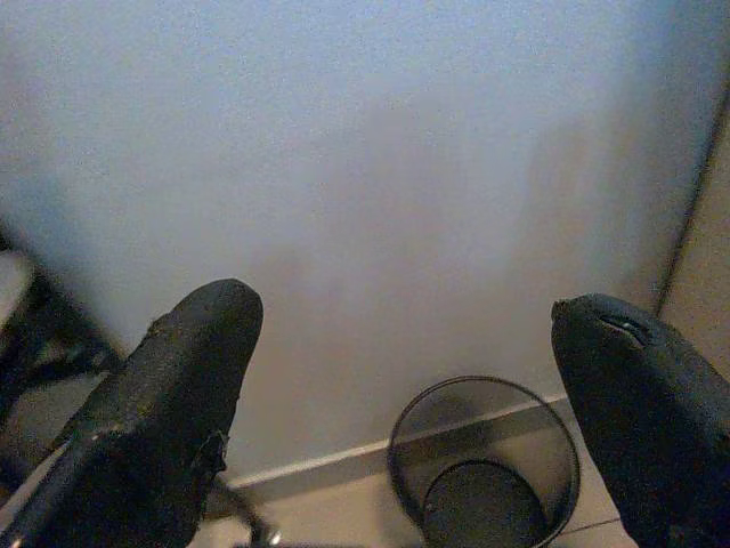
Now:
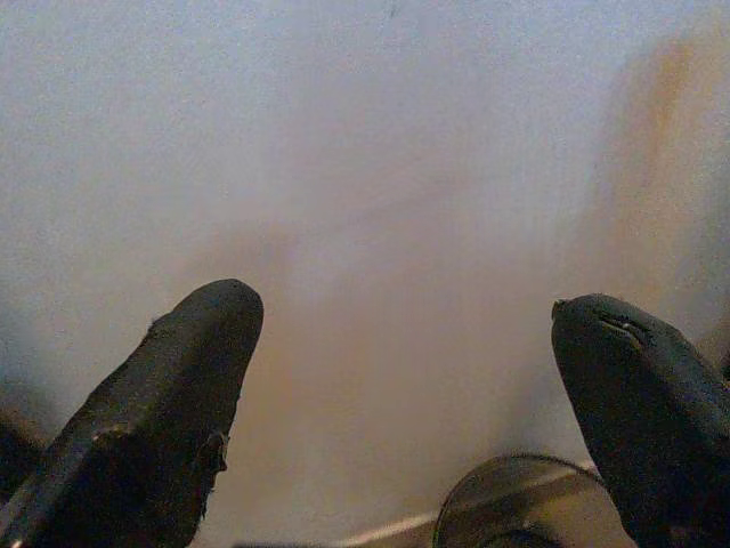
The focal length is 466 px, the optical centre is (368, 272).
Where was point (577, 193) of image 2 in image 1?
[471, 151]
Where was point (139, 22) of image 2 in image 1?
[138, 24]
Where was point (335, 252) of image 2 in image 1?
[284, 193]
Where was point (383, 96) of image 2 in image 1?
[306, 74]
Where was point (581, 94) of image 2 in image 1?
[457, 72]
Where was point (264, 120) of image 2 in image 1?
[223, 90]
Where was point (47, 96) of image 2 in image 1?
[80, 73]
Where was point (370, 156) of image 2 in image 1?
[301, 118]
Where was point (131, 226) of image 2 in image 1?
[135, 166]
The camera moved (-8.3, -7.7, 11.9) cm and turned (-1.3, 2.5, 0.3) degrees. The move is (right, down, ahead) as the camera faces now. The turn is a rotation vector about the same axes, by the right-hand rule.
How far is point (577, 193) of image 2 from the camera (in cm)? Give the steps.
In image 1: (471, 151)
Lens distortion: small
Corrected for the turn = (471, 151) rotated by (1.3, -2.5, -0.3) degrees = (450, 140)
Disparity in x = 450 - 577 = -127 px
Pixels from centre = 450 - 368 = 82 px
Depth = (focal length * move right - pixels from centre * move ahead) / disparity = (466 * (-8.3) - 82 * 11.9) / (-127) = (-3867.8 - 975.8) / (-127) = -4843.6 / (-127) = 38.1 cm
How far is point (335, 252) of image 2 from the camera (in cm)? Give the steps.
In image 1: (284, 193)
Lens distortion: small
Corrected for the turn = (284, 193) rotated by (1.3, -2.5, -0.3) degrees = (262, 182)
Disparity in x = 262 - 335 = -73 px
Pixels from centre = 262 - 368 = -106 px
Depth = (focal length * move right - pixels from centre * move ahead) / disparity = (466 * (-8.3) - (-106) * 11.9) / (-73) = (-3867.8 - (-1261.4)) / (-73) = -2606.4 / (-73) = 35.7 cm
